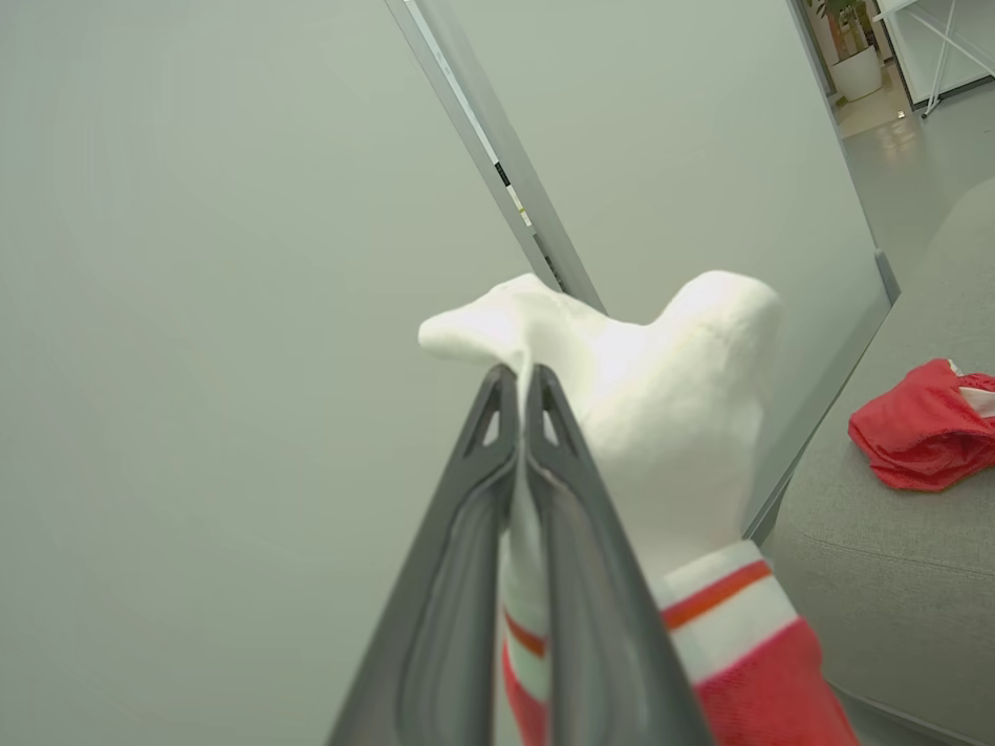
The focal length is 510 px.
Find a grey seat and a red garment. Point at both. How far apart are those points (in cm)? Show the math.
Grey seat: pixel (981, 592), depth ≈ 42.8 cm
Red garment: pixel (953, 424), depth ≈ 45.2 cm
Gap across the image ≈ 14.9 cm
Depth gap = 45.2 − 42.8 = 2.4 cm
Distance = √(gap across the image² + depth gap²) = √(14.9² + 2.4²) = 15.1 cm
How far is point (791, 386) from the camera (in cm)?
105.7
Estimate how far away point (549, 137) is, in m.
0.736
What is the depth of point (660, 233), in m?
0.856
